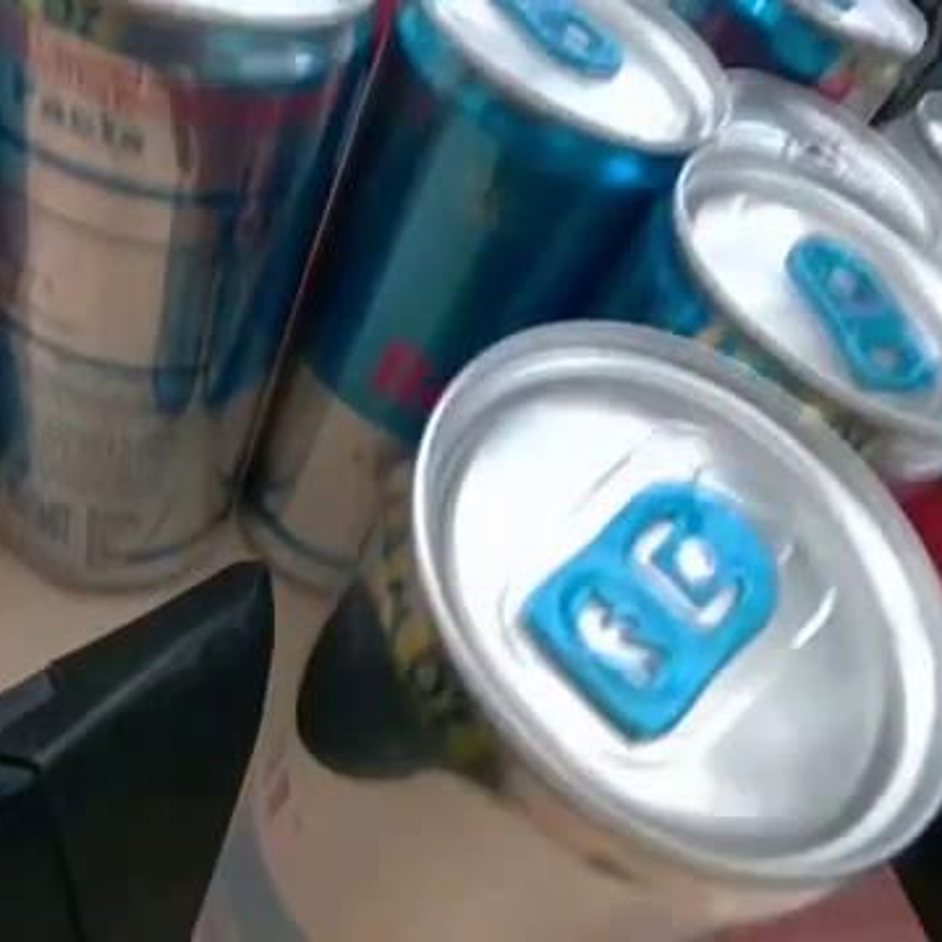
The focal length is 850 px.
Which way, right or left in the image, would the blue-tabbed can at (163, 108) be shoved if the silver can at (634, 694) were pushed straight into it?
=> left
Were both items moved onto the same ray from the camera without changing their distances, which would be the occluded one, the blue-tabbed can at (163, 108) or the silver can at (634, 694)?
=> the blue-tabbed can
If the silver can at (634, 694) and the blue-tabbed can at (163, 108) traded places, would the blue-tabbed can at (163, 108) then be on the right or left of the silver can at (634, 694) in the photo?
=> right
Which has less clearance from the photo's top edge, the silver can at (634, 694) or the blue-tabbed can at (163, 108)?
=> the blue-tabbed can
